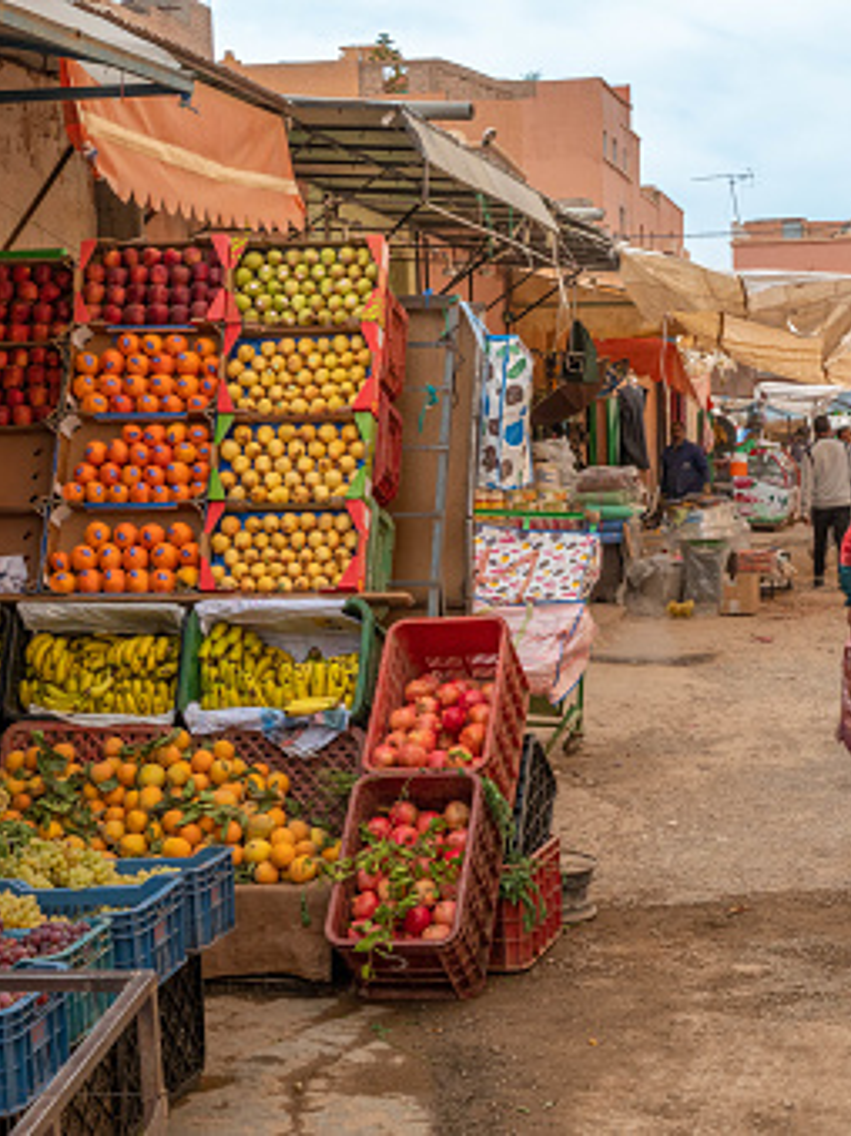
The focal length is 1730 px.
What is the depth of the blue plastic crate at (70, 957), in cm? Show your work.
Edge pixels: (69, 918), (70, 1046)
Real size ≈ 30.9 cm
Apparent size = sqrt((70 - 69)^2 + (1046 - 918)^2) = 128 px
Depth = focal length * real size / apparent size = 1730 * 30.9 / 128 = 417.6 cm
